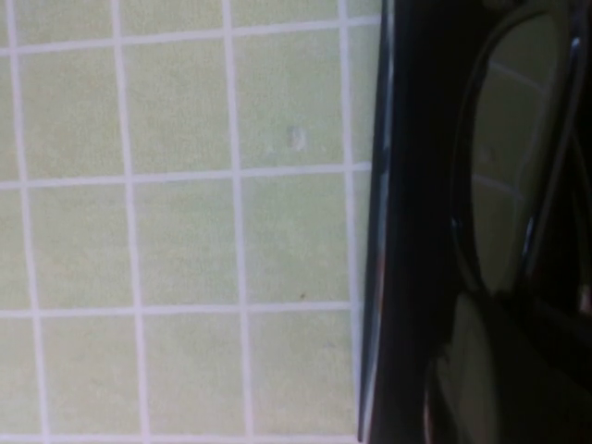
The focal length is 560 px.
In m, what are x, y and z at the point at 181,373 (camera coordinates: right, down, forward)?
(-0.044, 0.055, 0.221)

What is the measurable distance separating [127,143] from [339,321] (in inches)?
4.17

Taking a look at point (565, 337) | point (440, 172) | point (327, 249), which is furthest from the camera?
point (327, 249)

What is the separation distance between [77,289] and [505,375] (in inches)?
7.19

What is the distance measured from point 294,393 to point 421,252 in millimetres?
74

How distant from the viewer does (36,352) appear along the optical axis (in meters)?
0.229

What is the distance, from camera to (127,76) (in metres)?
0.215

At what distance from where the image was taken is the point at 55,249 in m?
0.224

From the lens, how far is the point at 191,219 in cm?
21.6

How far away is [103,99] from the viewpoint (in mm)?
217

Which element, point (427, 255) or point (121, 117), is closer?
point (427, 255)

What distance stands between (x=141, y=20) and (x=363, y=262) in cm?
12.3

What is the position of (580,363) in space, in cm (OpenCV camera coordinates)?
(4.5, 2.0, 8.9)

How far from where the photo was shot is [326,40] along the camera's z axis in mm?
205

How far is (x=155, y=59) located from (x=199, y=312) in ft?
0.320

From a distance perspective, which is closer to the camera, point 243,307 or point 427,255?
point 427,255

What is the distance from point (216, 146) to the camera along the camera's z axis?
213mm

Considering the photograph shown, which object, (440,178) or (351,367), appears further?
(351,367)

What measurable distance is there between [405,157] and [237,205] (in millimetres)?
66

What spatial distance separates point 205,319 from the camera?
21.8 cm

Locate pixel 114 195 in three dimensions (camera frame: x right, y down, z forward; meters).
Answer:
(-0.070, -0.015, 0.219)

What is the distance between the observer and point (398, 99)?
191mm

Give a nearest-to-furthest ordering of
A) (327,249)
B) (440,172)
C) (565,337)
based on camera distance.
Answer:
(565,337) < (440,172) < (327,249)
